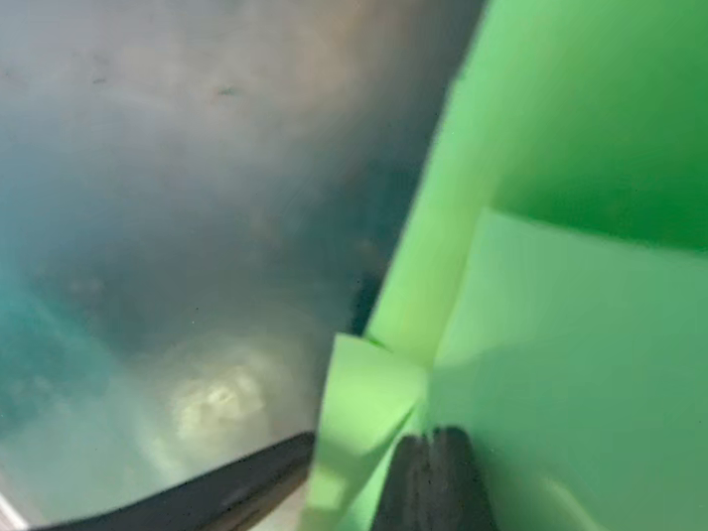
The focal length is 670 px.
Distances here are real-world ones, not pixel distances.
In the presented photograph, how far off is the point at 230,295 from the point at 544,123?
82mm

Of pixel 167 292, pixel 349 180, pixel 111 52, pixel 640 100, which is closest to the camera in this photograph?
pixel 640 100

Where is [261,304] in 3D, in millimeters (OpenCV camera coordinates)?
(-17, 5, 135)

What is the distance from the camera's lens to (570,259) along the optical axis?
0.275ft

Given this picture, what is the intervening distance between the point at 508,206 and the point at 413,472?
33 mm

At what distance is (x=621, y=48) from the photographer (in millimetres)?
67

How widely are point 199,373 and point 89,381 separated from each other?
0.216ft

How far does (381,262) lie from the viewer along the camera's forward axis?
10.7 cm

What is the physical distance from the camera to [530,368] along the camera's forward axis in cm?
9.4

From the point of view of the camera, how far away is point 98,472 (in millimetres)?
246

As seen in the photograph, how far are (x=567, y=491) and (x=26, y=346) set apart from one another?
19.7 centimetres

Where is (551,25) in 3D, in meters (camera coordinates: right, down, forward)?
(0.022, -0.025, 0.070)

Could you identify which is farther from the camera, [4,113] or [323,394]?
[4,113]

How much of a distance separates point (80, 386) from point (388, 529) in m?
0.16

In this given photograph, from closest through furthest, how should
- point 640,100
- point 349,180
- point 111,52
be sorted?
point 640,100 < point 349,180 < point 111,52

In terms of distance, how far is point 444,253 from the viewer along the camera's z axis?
0.318ft

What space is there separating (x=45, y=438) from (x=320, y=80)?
0.714 ft

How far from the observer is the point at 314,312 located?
0.12 meters

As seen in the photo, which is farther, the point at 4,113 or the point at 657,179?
the point at 4,113

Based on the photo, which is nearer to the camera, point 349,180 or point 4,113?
point 349,180

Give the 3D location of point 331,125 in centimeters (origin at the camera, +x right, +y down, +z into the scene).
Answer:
(-0.3, -2.0, 10.0)

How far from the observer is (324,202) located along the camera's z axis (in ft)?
0.36

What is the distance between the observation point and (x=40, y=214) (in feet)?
0.62
